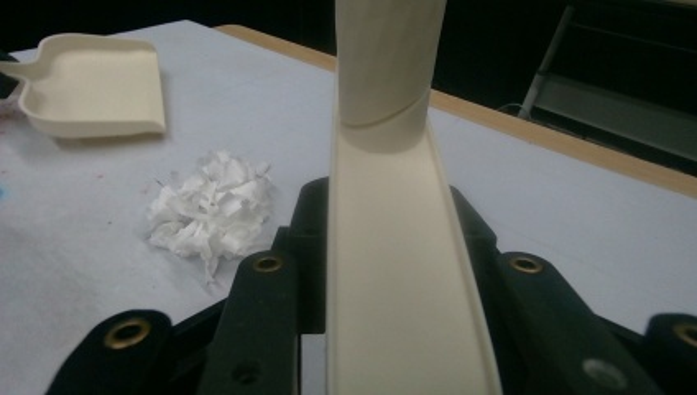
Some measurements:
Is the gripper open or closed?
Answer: Closed around a cream object
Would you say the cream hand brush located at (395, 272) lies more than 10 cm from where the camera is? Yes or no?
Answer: no
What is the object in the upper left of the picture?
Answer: A cream dustpan
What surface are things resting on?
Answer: They are on a table with a white top and a wood-coloured edge.
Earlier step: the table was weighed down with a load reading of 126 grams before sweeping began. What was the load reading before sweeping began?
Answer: 126 grams
